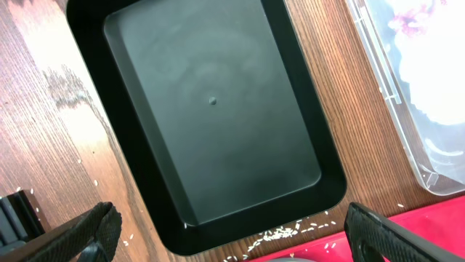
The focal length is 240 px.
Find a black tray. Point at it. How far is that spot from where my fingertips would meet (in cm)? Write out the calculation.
Where the fingertips would meet: at (230, 214), depth ≈ 9.5 cm
Black tray: at (196, 62), depth ≈ 25.2 cm
Forward = object depth − fingertip depth = 25.2 − 9.5 = 15.7 cm
Right of the fingertips ≈ -3.8 cm
Down from the fingertips ≈ -10.7 cm
Distance = √(forward² + right² + down²) = √(15.7² + (-3.8)² + (-10.7)²) = 19.4 cm
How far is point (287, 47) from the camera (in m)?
0.24
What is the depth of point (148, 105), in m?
0.26
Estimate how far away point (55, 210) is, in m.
0.28
